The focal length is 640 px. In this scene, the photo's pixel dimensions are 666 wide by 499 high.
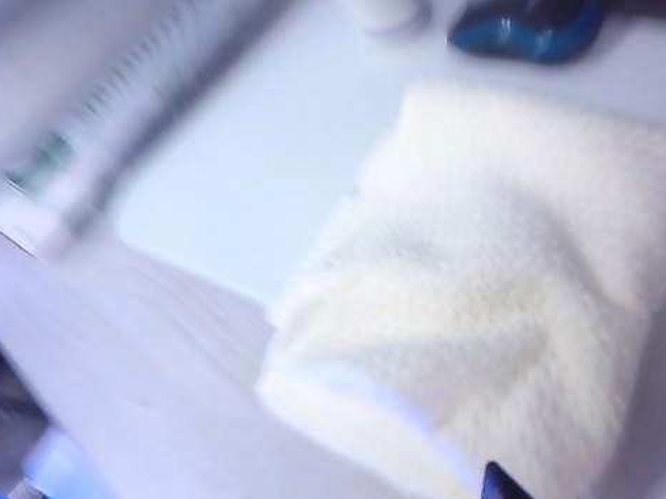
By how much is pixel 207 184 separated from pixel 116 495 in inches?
8.66

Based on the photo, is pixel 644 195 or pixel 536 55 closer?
pixel 644 195

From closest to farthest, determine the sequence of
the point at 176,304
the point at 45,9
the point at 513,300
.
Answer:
the point at 513,300, the point at 176,304, the point at 45,9

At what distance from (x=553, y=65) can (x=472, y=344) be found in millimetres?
223

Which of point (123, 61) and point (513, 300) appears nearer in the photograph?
point (513, 300)

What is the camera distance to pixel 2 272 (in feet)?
2.028

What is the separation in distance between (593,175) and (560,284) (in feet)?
0.187

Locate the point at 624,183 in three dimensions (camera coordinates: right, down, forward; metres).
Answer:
(0.122, -0.028, 0.279)

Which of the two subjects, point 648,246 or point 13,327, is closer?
point 648,246

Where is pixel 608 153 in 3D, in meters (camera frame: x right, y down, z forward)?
(0.120, -0.042, 0.288)

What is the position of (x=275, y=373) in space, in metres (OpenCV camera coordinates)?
(-0.030, 0.065, 0.337)

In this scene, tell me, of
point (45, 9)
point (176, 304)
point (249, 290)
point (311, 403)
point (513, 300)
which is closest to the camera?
point (513, 300)

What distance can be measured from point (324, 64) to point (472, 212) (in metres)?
0.260

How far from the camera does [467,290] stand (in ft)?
0.902

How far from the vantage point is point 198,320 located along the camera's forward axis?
0.472 meters

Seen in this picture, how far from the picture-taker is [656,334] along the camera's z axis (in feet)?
0.920

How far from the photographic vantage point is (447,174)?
32.8 centimetres

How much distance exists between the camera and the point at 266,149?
47.5 cm

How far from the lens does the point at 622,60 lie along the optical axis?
38.5 centimetres

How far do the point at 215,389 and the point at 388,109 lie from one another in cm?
22.4

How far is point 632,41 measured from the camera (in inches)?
15.39

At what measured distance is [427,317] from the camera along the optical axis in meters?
0.277

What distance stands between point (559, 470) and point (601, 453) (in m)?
0.017
